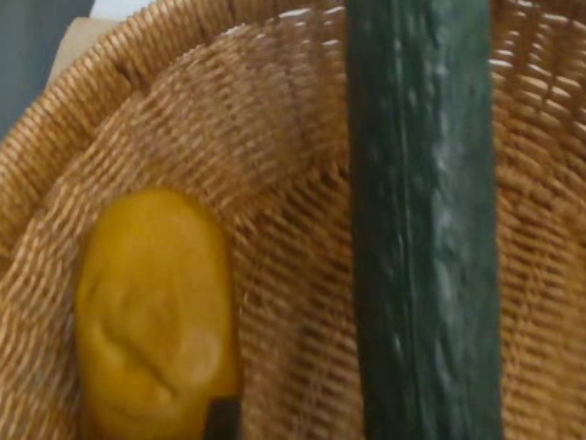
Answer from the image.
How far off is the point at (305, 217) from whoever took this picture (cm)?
I'd estimate 32.3 cm.
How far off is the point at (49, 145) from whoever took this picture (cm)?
About 28.9 cm.
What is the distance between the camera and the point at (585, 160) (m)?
Roughly 0.303 m.
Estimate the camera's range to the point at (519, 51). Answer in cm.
Around 30.3 cm.
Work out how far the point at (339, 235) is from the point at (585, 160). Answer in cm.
Straight line: 8.8 cm.
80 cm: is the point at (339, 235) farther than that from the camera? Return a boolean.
False
